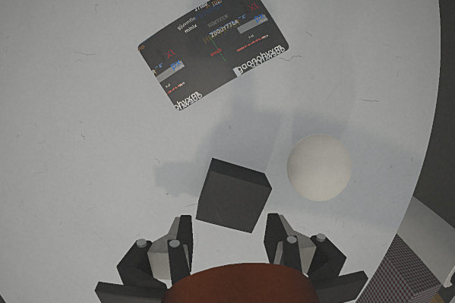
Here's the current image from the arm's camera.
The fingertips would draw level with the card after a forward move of 2.0 inches.
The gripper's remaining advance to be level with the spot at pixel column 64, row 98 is 2.1 inches.
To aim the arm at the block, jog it 0.1 inches to the right and 0.4 inches up.
